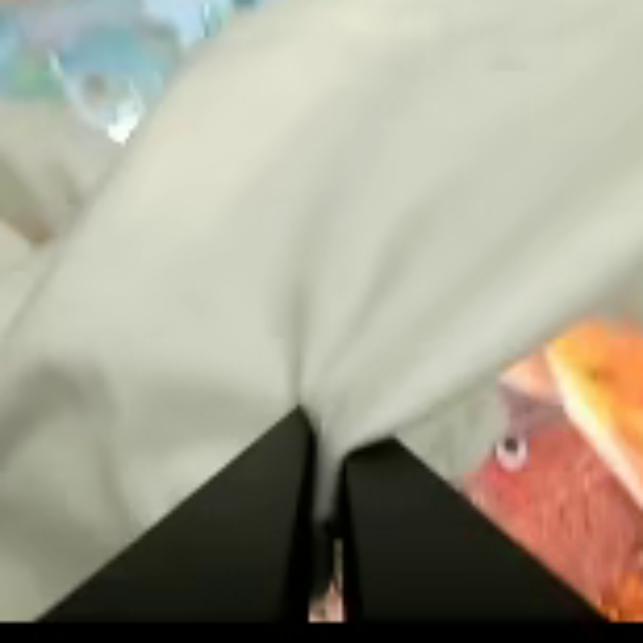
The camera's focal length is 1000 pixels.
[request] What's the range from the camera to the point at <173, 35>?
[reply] 52.0 cm
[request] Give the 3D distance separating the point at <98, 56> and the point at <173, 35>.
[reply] 4.1 cm
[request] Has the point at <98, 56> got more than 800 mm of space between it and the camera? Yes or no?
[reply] no
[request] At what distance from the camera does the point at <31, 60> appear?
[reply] 50.0 cm
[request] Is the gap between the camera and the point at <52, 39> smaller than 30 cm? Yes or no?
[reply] no
